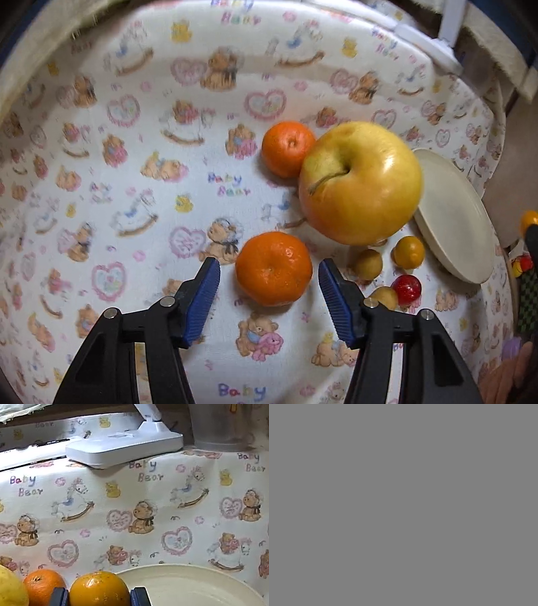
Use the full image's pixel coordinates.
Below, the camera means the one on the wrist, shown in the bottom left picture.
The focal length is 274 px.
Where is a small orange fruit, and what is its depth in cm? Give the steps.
Position in the image: (99, 601)
Edge pixels: (69, 603), (130, 599)
Size in pixels = √((130 − 69)² + (603 − 599)²) = 61 px
True size ≈ 2.6 cm
Depth = focal length × true size ÷ size in pixels = 274 × 2.6 ÷ 61 = 11.7 cm
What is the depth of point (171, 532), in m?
0.30
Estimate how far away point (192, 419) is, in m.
0.31
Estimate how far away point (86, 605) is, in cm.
10.8
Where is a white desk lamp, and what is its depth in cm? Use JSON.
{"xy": [126, 442], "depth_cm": 28.2}
